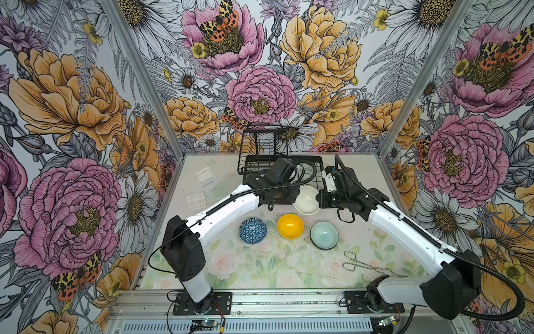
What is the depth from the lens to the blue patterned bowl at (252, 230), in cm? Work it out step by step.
Opposite edges: (240, 224), (265, 236)
Physical span ≈ 11.8 cm
Span in the image = √((265 - 240)² + (236 - 224)²) = 28 px
Focal length ≈ 210 px
Distance = focal length · physical span / span in the image = 210 · 11.8 / 28 = 88.5 cm
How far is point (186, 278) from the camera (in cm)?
46.8
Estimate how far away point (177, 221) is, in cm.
46.2
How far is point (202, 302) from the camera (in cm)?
64.6
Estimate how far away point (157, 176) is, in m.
1.04
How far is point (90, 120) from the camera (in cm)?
65.5
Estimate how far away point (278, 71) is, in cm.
92.1
